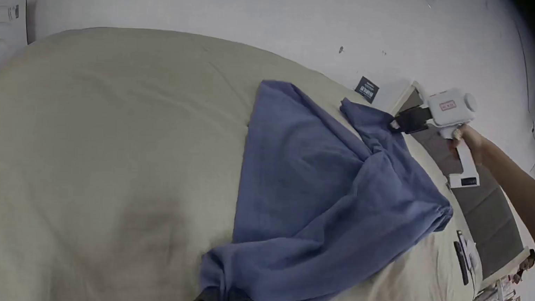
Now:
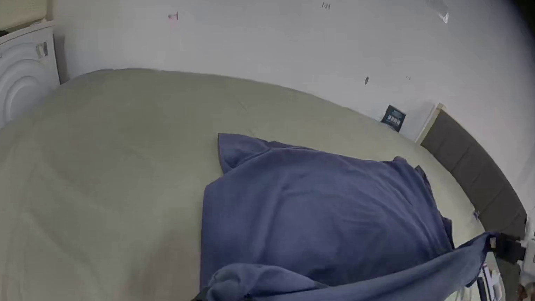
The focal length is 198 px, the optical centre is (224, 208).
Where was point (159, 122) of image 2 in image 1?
[122, 57]
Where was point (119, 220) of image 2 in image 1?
[64, 125]
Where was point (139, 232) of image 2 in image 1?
[82, 133]
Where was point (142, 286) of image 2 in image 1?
[73, 183]
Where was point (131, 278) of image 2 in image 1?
[63, 176]
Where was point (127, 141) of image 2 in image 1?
[86, 70]
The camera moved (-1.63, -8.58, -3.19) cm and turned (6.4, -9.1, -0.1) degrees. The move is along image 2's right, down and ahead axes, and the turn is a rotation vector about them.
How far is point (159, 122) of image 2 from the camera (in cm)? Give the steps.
In image 1: (122, 57)
Lens distortion: too large to triangulate
Depth by eye ~ 38.1 cm
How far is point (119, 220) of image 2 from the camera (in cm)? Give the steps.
In image 1: (64, 125)
Lens distortion: too large to triangulate
Depth by eye ~ 22.4 cm
